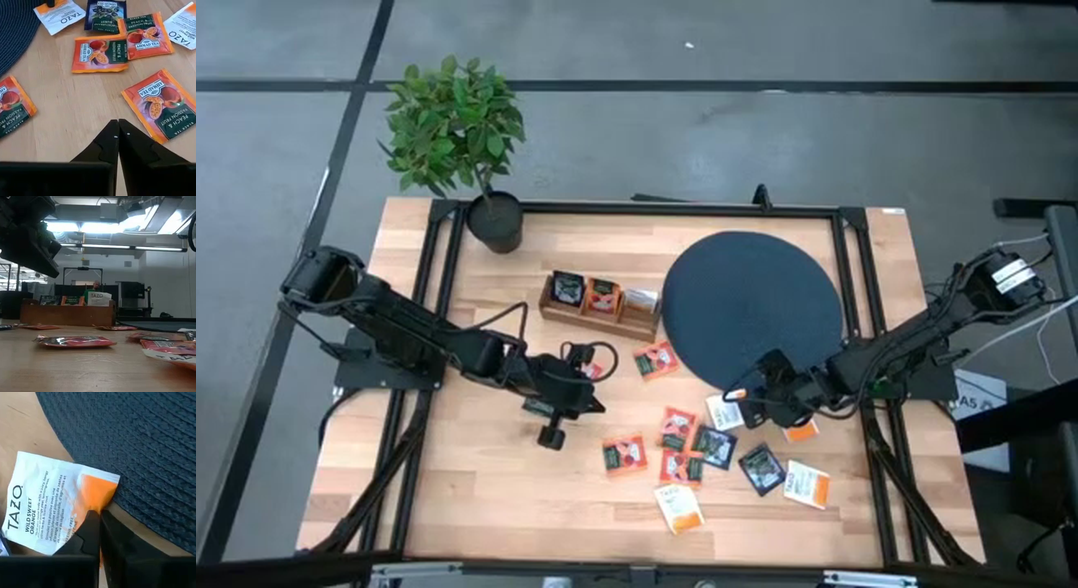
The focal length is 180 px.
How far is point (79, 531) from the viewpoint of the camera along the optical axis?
0.075 meters

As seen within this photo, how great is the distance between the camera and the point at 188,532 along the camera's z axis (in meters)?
0.093

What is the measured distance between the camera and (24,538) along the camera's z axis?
127 millimetres

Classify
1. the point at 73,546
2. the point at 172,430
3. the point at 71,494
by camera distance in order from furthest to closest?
the point at 71,494
the point at 172,430
the point at 73,546

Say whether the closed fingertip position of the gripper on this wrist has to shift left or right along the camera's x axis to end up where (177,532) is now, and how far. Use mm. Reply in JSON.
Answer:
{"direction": "right", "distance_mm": 39}

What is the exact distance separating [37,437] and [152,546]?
0.349 feet

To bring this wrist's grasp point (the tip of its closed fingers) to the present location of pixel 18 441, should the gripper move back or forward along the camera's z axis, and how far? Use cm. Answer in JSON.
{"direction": "forward", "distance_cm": 2.4}

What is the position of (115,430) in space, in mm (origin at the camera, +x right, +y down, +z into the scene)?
(10, -35, 103)

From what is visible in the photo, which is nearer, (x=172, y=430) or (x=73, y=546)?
(x=73, y=546)

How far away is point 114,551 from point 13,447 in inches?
4.46

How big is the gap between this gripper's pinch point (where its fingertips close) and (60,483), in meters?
0.036

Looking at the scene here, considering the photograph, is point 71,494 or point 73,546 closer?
point 73,546

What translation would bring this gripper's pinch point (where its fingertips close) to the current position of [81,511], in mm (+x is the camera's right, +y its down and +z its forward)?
(-13, -5, 1)

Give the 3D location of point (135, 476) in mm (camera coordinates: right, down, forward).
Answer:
(21, -7, 101)

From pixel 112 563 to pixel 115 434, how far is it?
0.069m

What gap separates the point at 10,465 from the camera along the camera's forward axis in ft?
0.454

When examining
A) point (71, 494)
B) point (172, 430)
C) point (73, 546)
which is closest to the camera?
point (73, 546)

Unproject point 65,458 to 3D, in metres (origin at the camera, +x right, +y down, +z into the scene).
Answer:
(-0.023, -0.021, 0.120)

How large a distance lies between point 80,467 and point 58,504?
2.9 centimetres

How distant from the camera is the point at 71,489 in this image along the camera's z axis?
11.3 centimetres

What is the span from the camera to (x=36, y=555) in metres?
0.130

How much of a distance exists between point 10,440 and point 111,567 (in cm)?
12.1

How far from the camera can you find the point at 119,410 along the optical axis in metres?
0.102

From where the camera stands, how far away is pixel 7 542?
138mm

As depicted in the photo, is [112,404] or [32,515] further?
[32,515]

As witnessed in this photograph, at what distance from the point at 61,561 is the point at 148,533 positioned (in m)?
0.076

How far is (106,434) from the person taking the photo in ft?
0.347
